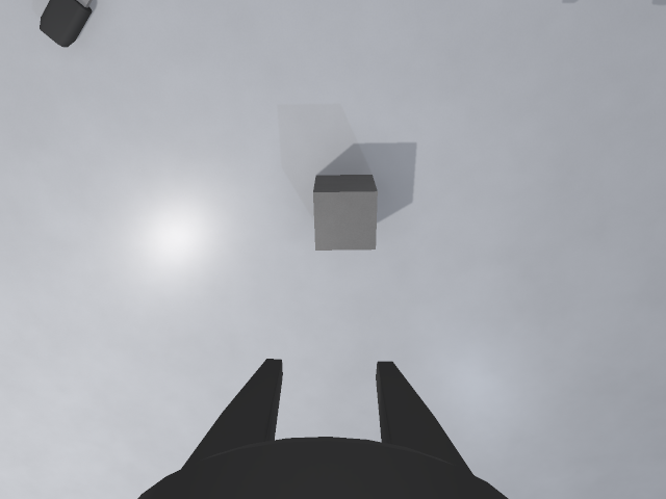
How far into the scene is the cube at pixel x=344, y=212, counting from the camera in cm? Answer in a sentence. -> The picture puts the cube at pixel x=344, y=212 at a depth of 24 centimeters.
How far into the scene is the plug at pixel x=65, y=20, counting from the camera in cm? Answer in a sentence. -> The picture puts the plug at pixel x=65, y=20 at a depth of 22 centimeters.
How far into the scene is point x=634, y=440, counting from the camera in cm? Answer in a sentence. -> The picture puts point x=634, y=440 at a depth of 38 centimeters.
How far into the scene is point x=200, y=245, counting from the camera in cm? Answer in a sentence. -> The picture puts point x=200, y=245 at a depth of 29 centimeters.
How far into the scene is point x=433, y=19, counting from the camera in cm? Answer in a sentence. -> The picture puts point x=433, y=19 at a depth of 23 centimeters.
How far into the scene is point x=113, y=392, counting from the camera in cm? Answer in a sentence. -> The picture puts point x=113, y=392 at a depth of 35 centimeters.
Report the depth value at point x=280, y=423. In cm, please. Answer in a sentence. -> In camera coordinates, point x=280, y=423 has a depth of 37 centimeters.
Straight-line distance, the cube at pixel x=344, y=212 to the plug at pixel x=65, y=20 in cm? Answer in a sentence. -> The plug at pixel x=65, y=20 lies at a distance from the cube at pixel x=344, y=212 of about 19 centimeters.
